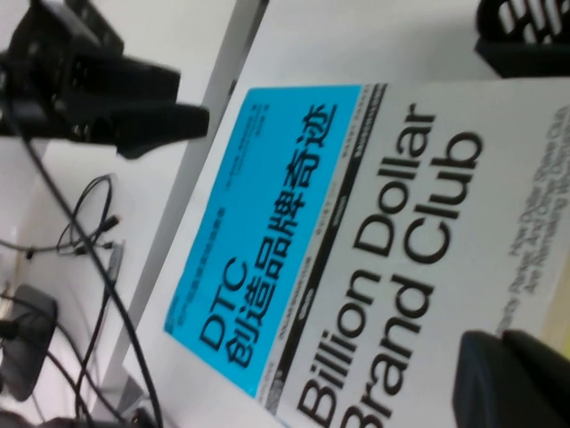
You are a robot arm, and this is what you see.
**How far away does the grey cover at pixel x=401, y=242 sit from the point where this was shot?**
The grey cover at pixel x=401, y=242 sits about 237 mm away.

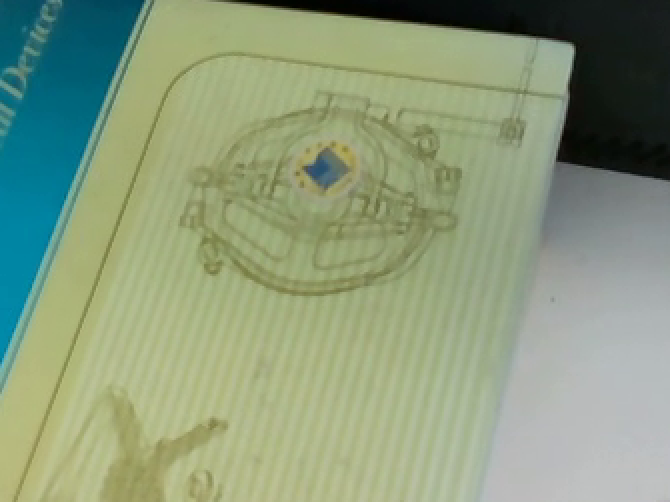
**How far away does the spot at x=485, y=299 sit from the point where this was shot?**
The spot at x=485, y=299 sits about 273 mm away.

